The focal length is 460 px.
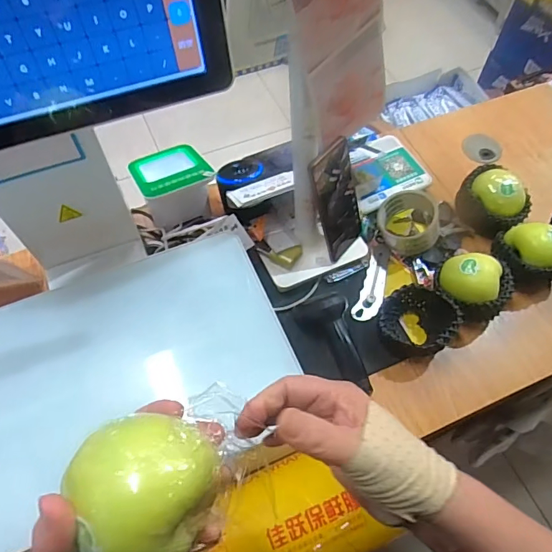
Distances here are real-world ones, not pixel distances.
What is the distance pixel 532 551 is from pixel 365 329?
35.6cm

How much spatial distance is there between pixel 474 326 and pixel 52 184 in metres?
0.564

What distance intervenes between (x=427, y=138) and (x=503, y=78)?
1.853 ft

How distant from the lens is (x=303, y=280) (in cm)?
65.2

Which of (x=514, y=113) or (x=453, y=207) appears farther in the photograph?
(x=514, y=113)

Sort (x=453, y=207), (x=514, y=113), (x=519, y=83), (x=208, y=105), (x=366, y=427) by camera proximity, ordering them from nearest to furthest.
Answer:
(x=366, y=427) → (x=453, y=207) → (x=514, y=113) → (x=519, y=83) → (x=208, y=105)

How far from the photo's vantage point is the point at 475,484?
29.5 centimetres

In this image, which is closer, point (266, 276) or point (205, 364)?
point (205, 364)

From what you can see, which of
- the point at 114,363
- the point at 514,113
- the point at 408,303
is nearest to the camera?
the point at 114,363

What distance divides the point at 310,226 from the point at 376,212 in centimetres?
12.2

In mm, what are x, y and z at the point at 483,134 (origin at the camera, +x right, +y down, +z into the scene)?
(372, -253, 823)

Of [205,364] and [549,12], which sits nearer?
[205,364]

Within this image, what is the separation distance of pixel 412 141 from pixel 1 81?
0.675 m

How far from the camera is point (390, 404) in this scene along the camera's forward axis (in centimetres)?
59.5

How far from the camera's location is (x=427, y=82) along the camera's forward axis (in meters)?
0.953

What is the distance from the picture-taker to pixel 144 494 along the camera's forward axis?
22.5 cm

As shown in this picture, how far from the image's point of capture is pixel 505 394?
0.591m

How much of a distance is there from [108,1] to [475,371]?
1.907 ft

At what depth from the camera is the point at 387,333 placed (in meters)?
0.599

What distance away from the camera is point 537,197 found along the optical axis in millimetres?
758

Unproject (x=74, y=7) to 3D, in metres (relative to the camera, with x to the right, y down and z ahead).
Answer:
(-0.132, -0.176, 0.299)

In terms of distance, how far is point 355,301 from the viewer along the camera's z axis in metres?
0.655

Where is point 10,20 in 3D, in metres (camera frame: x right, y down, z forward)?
(-0.169, -0.162, 0.291)
